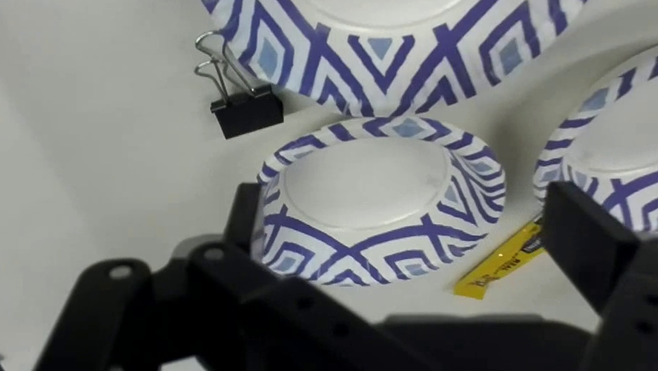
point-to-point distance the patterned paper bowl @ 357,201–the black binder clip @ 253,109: 11 cm
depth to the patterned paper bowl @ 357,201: 33 cm
